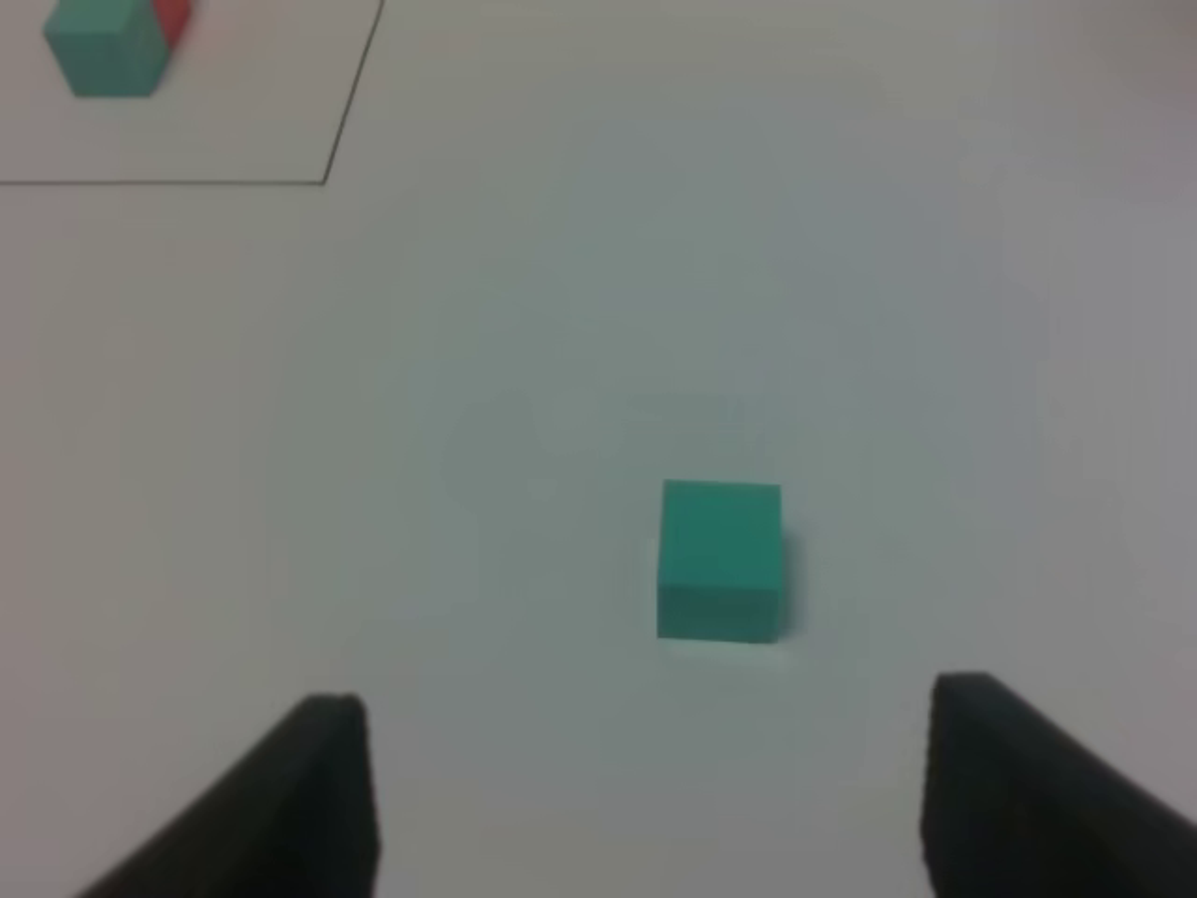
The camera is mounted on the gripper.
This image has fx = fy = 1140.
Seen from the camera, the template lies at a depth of 57.2 cm.
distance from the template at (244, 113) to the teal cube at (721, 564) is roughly 36.1 cm
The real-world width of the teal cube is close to 4.2 cm.
